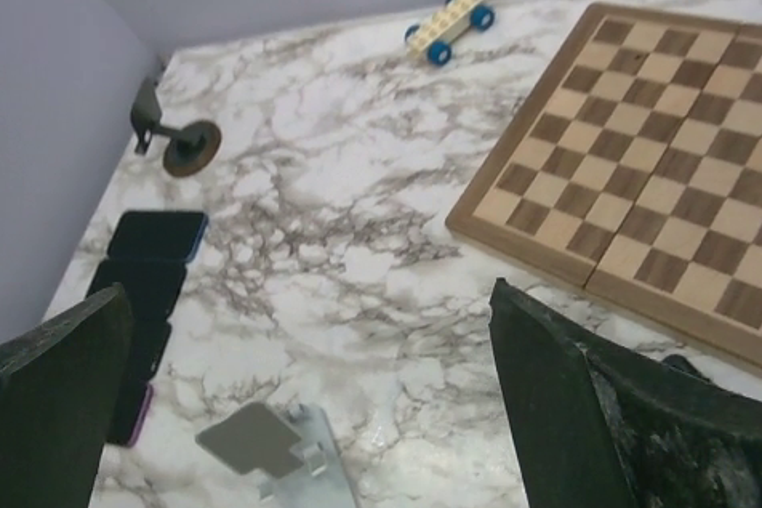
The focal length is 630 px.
1. Which way should I jog the tool to line it up with the small grey folding phone stand at column 292, row 449, left or right?
[a] left [b] right
[a] left
2. Does the TCP fall short of the small grey folding phone stand at column 292, row 449 after 180 mm along its heading?
[a] Yes [b] No
[b] No
